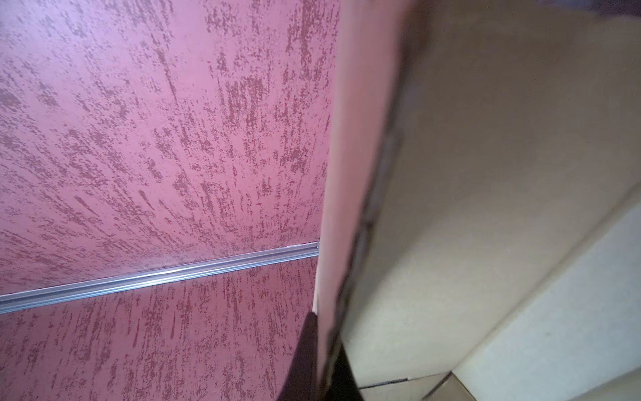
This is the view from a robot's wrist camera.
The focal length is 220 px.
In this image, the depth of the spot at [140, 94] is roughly 0.263m.
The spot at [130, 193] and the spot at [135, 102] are 0.186m apart.
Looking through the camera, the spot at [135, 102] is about 0.268m away.
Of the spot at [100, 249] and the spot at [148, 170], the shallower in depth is the spot at [148, 170].
